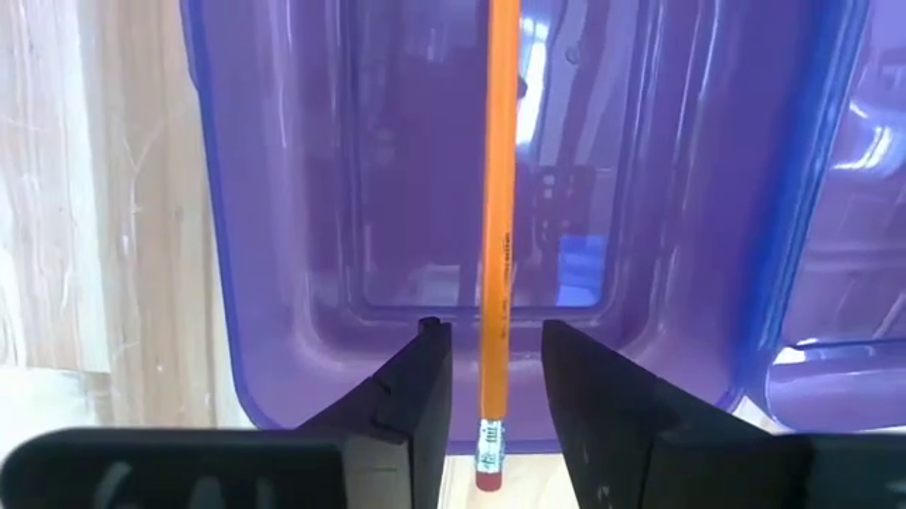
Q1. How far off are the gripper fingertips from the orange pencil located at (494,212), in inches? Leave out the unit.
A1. 1.2

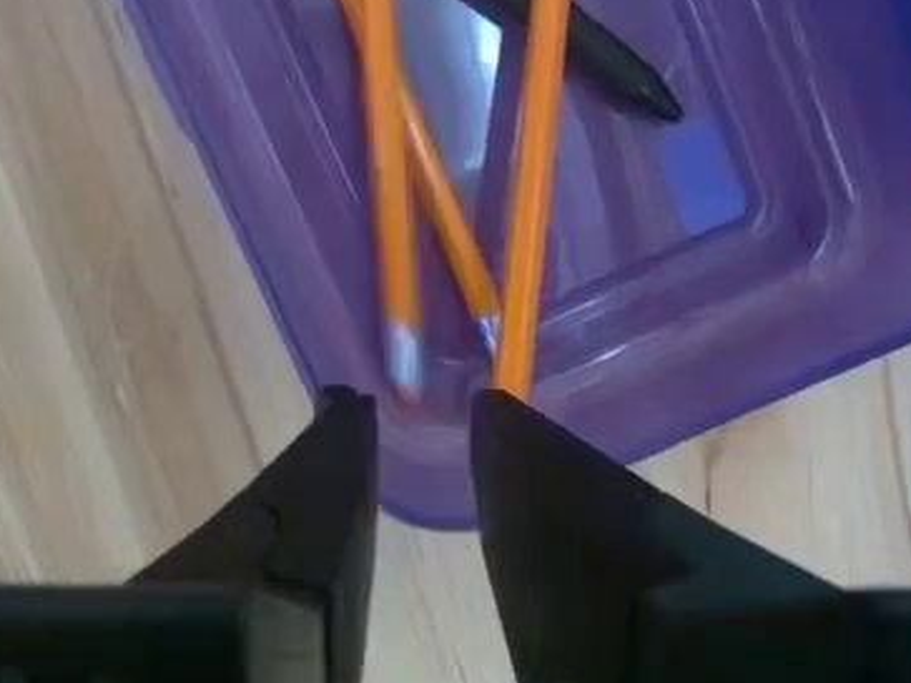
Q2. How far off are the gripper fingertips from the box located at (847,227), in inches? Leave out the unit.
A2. 5.3

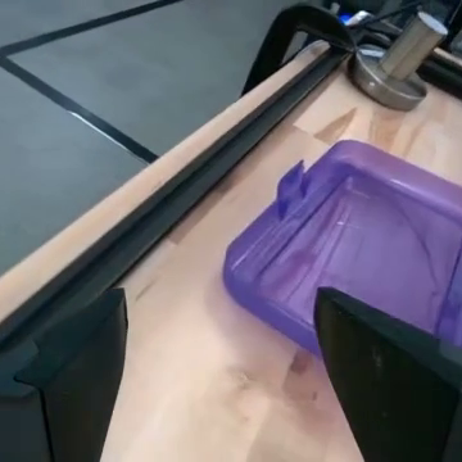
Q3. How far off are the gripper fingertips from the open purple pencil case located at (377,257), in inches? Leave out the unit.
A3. 8.5

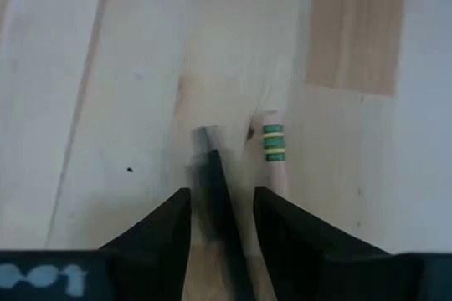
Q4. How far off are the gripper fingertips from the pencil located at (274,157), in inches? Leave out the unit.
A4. 1.0

